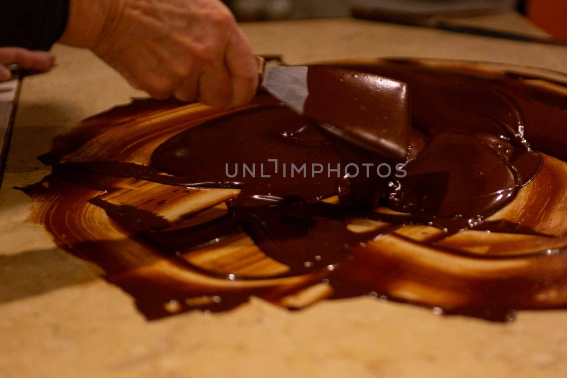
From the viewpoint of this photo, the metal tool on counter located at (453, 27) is 118 centimeters away.
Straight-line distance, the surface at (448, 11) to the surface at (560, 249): 62 centimeters.
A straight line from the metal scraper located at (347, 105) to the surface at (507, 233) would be 17 centimeters long.
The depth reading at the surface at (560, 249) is 73 centimeters.
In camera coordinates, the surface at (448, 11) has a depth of 128 centimeters.
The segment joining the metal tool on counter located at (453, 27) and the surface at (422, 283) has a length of 55 centimeters.
